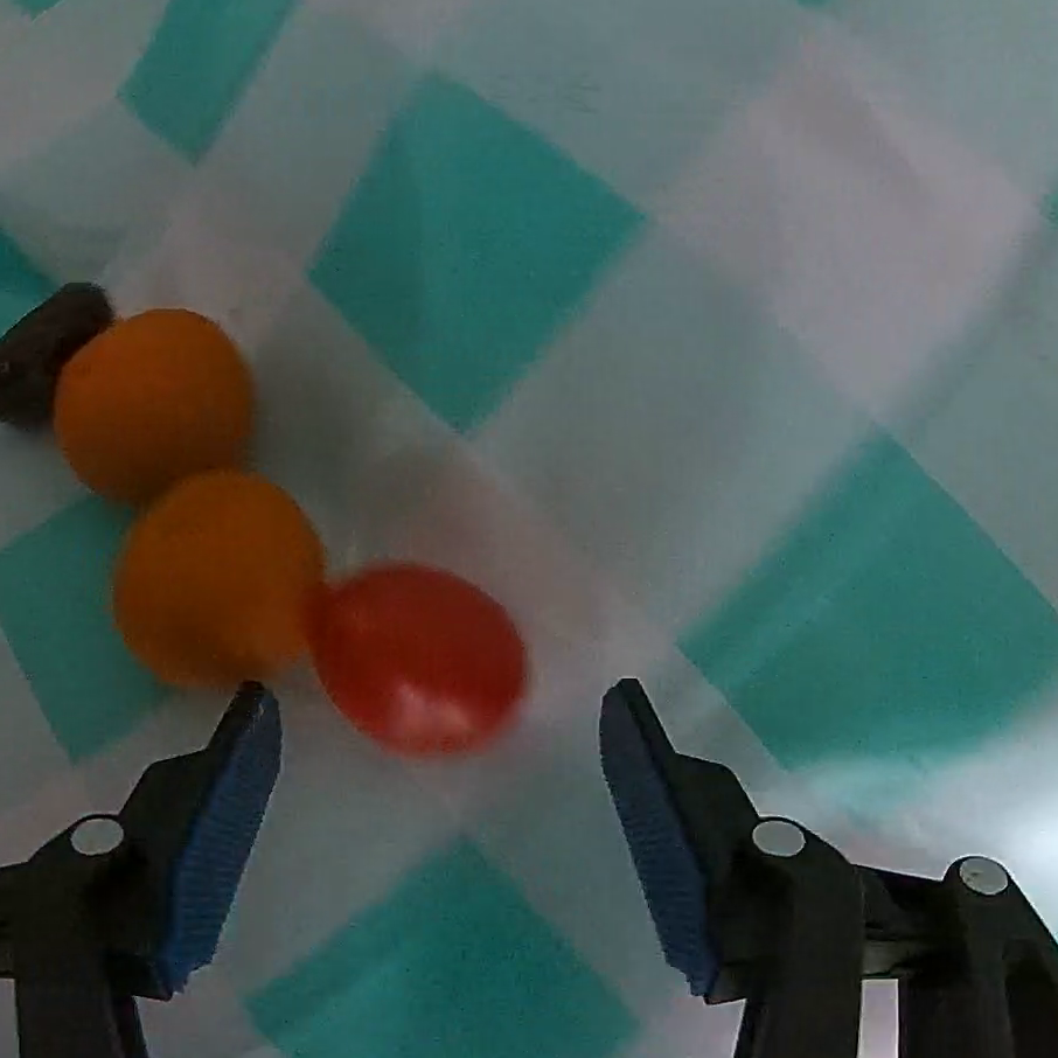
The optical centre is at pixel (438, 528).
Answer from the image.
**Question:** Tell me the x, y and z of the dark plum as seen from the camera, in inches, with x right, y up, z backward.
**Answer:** -3.4, 1.4, -5.4

